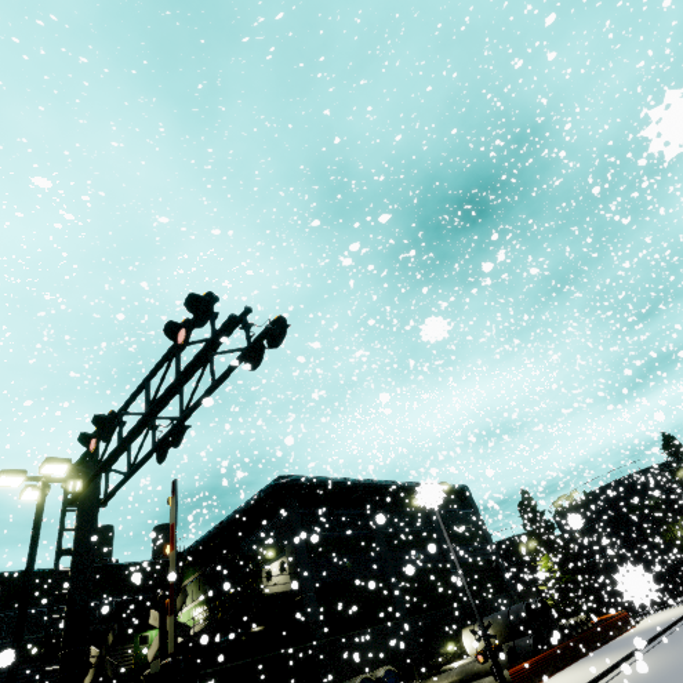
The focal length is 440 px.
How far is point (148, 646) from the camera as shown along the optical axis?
33563mm

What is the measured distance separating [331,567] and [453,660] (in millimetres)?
11828

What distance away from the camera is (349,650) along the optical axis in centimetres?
2847

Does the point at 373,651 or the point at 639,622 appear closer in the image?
the point at 373,651

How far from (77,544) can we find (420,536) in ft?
108

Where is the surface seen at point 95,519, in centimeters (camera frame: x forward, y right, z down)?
(1228, -651, 470)

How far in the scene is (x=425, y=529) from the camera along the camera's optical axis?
40119mm

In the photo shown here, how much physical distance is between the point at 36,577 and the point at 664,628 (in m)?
41.4

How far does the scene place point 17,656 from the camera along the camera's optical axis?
38.6 ft

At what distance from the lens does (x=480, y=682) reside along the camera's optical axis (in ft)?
88.2

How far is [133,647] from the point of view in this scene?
3523 centimetres

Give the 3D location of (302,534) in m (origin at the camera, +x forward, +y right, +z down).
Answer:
(12.33, -1.03, 5.15)

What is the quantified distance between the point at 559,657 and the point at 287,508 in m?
17.9

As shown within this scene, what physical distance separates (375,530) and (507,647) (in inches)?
433

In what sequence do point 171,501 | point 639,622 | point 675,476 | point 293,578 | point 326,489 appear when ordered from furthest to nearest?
point 675,476 > point 639,622 > point 326,489 > point 293,578 > point 171,501

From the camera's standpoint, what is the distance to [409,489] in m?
39.1

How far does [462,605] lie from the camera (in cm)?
3728

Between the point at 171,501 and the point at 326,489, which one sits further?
the point at 326,489

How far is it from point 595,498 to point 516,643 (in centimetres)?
3162

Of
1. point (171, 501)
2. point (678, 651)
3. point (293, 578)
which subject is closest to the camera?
point (171, 501)

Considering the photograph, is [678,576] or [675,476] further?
[675,476]

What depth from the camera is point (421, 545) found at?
38462mm

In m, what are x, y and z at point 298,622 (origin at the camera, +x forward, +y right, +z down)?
(28.00, -2.54, 16.76)
